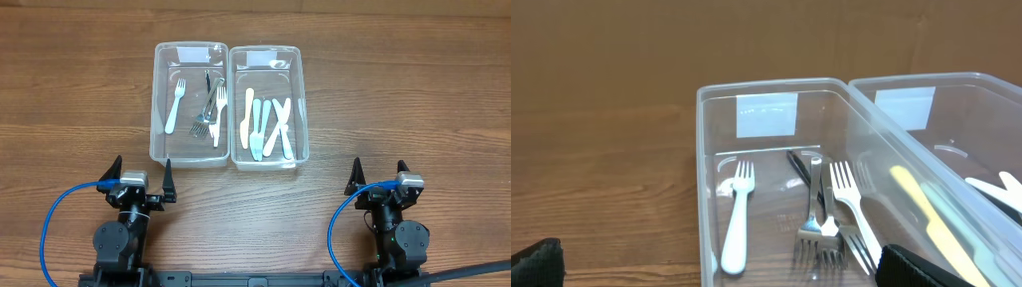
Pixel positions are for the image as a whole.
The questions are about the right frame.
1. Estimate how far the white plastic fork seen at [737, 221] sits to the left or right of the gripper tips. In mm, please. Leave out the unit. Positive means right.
15
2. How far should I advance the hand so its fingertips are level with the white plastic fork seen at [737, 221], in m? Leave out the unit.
0.188
